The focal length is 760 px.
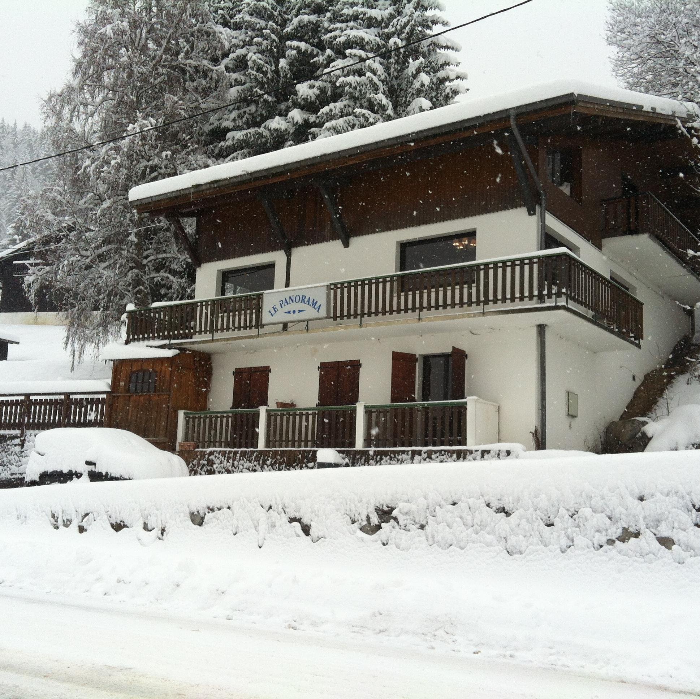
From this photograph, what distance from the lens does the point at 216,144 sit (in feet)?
98.1

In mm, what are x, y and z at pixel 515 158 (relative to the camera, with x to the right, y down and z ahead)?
(3471, -3999, 15984)

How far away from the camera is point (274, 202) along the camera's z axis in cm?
2100

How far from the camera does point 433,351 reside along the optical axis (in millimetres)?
17297

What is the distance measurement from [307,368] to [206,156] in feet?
40.6

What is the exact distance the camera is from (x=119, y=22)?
86.1ft

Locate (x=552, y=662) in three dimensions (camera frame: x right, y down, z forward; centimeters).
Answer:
(171, 263, 643)

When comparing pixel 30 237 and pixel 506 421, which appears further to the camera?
pixel 30 237

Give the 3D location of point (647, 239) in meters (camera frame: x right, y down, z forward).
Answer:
(7.31, -2.71, 18.80)

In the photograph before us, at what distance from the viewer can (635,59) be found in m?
29.3

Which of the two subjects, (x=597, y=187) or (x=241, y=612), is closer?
(x=241, y=612)

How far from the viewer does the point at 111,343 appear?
74.5 feet

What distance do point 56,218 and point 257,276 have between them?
383 inches

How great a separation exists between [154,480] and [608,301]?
10505 mm

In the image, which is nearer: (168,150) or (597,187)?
(597,187)

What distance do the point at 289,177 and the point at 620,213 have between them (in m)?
8.39

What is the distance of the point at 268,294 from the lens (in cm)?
1872

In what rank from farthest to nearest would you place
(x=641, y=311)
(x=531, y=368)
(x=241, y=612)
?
(x=641, y=311) > (x=531, y=368) > (x=241, y=612)

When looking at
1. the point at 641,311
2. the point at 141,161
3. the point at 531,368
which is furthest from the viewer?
the point at 141,161

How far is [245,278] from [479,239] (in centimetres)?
747

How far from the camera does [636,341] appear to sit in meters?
18.9

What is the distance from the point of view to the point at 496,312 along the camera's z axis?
15328mm

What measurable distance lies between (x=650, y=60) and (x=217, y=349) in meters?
18.2
